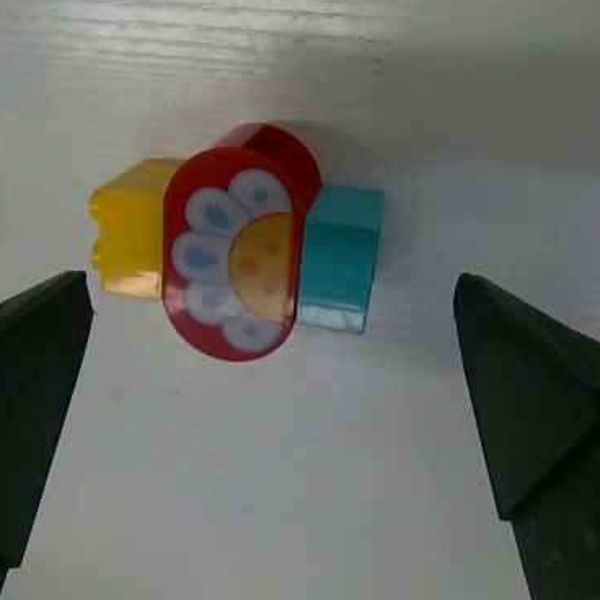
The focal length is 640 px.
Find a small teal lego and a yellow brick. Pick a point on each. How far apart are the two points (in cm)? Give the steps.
Small teal lego: at (343, 220), depth ≈ 16.7 cm
Yellow brick: at (126, 207), depth ≈ 17.5 cm
Gap in the image plane ≈ 5.9 cm
Depth gap = 17.5 - 16.7 = 0.8 cm
Straight-line distance = sqrt(gap in the image plane^2 + depth gap^2) = sqrt(5.9^2 + 0.8^2) = 6.0 cm
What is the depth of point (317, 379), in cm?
21.7
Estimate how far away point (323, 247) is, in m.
0.167
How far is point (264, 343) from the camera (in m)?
0.179
